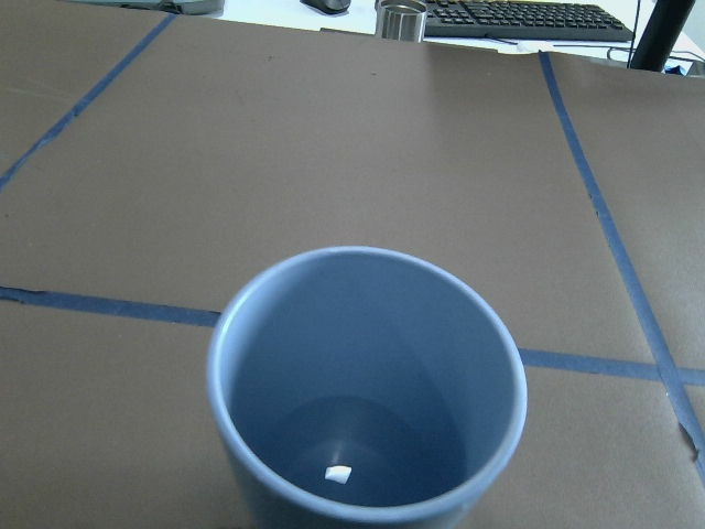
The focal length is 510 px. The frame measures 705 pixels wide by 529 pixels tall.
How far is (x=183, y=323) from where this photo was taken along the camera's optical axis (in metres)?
0.259

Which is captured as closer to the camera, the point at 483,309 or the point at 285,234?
the point at 483,309

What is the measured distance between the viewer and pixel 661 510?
0.693 ft

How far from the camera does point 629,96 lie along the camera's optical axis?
1.642ft

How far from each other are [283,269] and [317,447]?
9.4 cm

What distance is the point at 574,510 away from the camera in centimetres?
20.8

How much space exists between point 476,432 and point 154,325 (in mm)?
175

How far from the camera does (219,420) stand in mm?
110

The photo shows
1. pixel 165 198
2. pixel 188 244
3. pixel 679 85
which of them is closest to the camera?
pixel 188 244

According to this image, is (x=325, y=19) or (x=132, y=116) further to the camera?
(x=325, y=19)

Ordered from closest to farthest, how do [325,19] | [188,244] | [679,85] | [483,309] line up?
[483,309]
[188,244]
[679,85]
[325,19]

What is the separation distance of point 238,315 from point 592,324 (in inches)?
8.68

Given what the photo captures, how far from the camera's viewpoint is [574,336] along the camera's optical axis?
27.5 cm

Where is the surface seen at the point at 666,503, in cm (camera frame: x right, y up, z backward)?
(13.2, -10.2, -21.4)

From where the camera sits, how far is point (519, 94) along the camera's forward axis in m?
0.484

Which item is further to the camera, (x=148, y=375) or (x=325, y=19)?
(x=325, y=19)

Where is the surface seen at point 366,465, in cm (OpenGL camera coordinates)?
(0.5, -8.1, -20.4)

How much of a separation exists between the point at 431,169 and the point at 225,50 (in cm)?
25.8

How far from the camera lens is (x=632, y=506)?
0.694ft

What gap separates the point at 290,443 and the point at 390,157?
24.7cm

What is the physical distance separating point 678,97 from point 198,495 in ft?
1.834

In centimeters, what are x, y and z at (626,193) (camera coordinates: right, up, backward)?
(20.2, 5.2, -37.9)

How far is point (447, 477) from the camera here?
0.168 m
